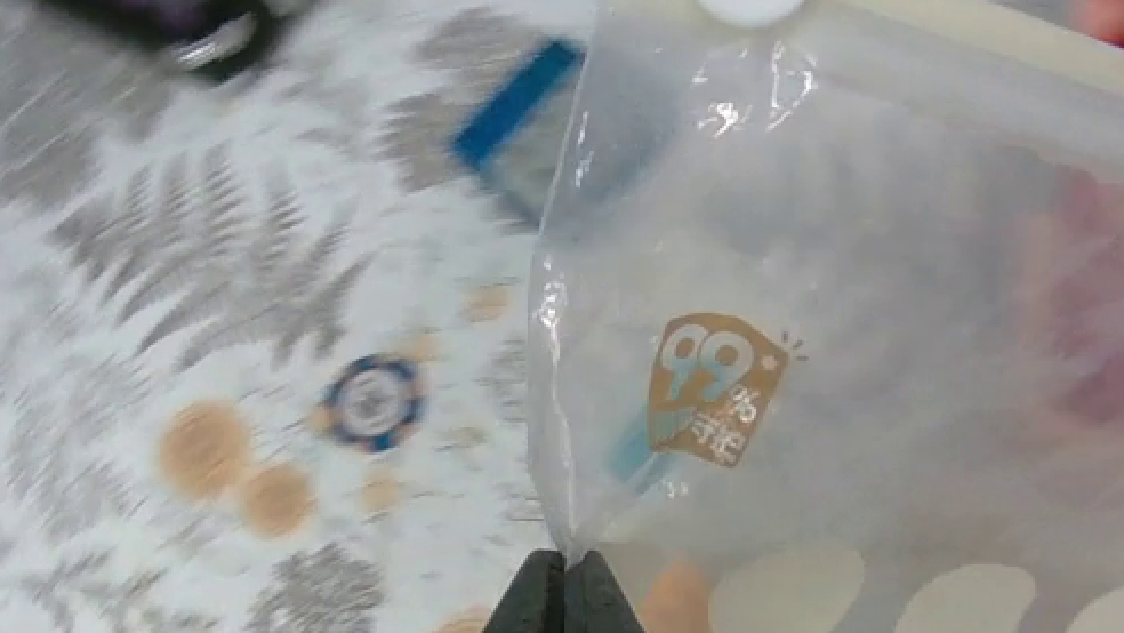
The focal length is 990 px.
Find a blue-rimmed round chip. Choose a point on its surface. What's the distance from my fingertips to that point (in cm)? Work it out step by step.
Where the fingertips would meet: pixel (566, 569), depth ≈ 14.9 cm
Blue-rimmed round chip: pixel (378, 396), depth ≈ 39.0 cm
Forward = object depth - fingertip depth = 39.0 - 14.9 = 24.1 cm
Right of the fingertips ≈ -7.5 cm
Down from the fingertips ≈ -3.9 cm
Distance = √(forward² + right² + down²) = √(24.1² + (-7.5)² + (-3.9)²) = 25.5 cm
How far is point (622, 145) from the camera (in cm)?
11.8
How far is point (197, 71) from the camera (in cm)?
42.3
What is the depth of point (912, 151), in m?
0.118
